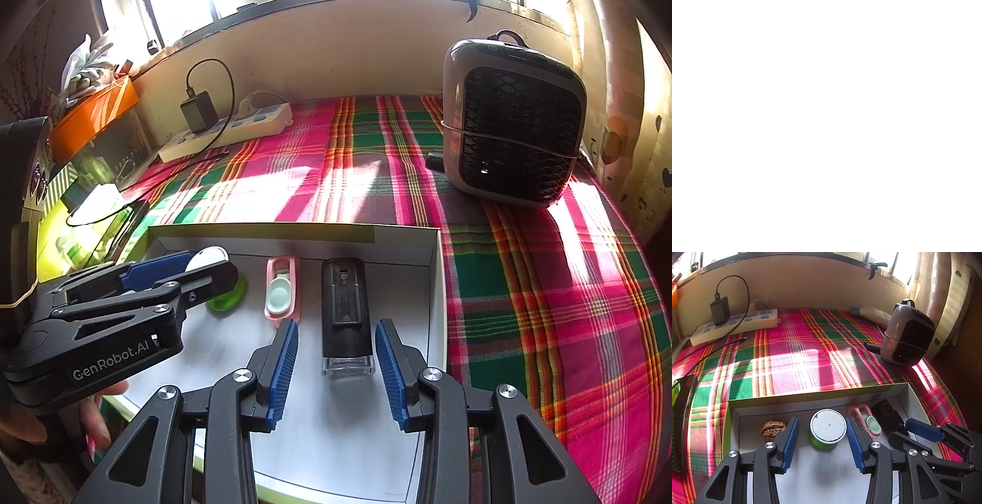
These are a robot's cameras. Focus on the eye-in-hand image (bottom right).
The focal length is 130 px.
- From the camera, how far is the green-based tub near (828, 429) in m?
- 0.109 m
- How far is pixel (798, 495) from me, looking through this camera in m?
- 0.084 m
- Quick one: depth of pixel (778, 448) in m?
- 0.070 m
- Camera distance of pixel (821, 455) in m?
- 0.118 m
- What's the range from the camera to pixel (736, 361) in m?
- 0.183 m
- Tell me the distance from the viewpoint to pixel (731, 365). Measure in m.
- 0.175 m
- Find the depth of pixel (817, 294). Measure in m.
- 0.367 m
- From where this photo was taken, how far away is pixel (885, 293) in m?
- 0.416 m
